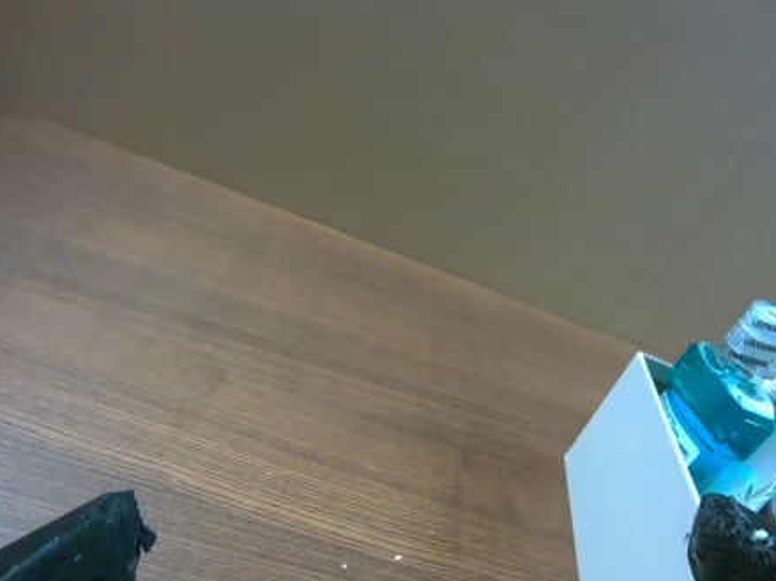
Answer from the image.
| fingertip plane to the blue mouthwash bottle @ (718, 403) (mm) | 188 |
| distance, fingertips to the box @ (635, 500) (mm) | 254 |
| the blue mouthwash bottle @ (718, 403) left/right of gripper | right |
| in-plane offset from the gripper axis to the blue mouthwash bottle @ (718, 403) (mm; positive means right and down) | (164, 105) |
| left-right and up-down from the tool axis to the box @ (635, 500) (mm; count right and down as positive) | (118, 153) |
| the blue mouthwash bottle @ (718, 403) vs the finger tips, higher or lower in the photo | higher |
